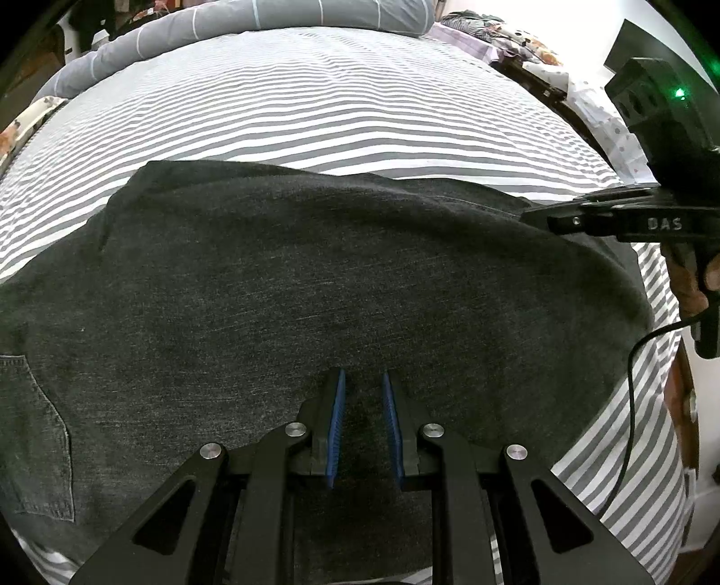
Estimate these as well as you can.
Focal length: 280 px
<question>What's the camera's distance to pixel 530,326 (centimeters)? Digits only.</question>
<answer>14.0</answer>
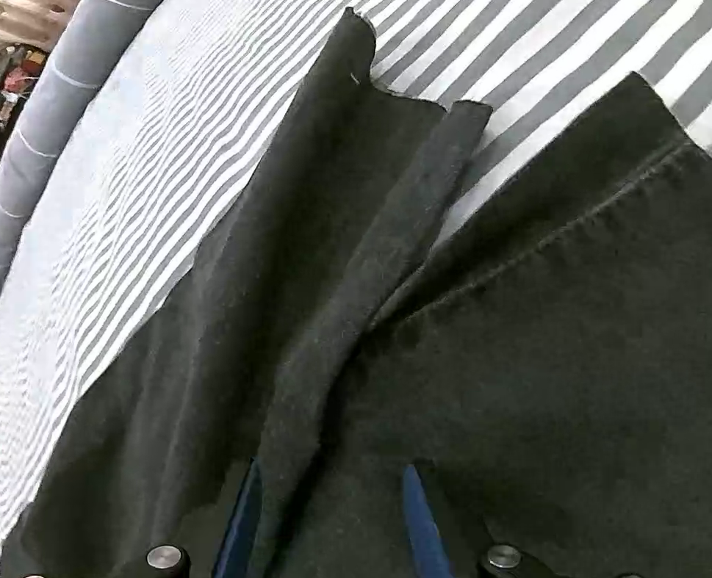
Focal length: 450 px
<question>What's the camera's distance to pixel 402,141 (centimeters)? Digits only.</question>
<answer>14.3</answer>
